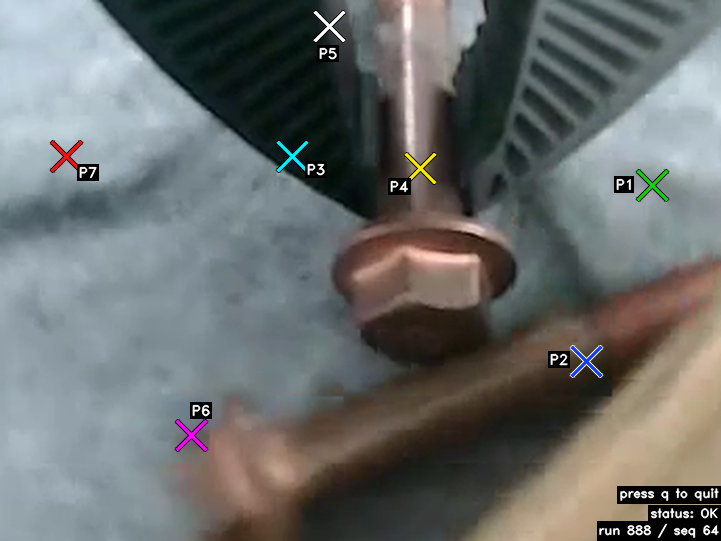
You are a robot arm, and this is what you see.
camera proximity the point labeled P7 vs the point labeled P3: the point labeled P3
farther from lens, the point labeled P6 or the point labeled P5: the point labeled P6
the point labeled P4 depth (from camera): 0.111 m
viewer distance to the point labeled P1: 0.131 m
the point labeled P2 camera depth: 0.114 m
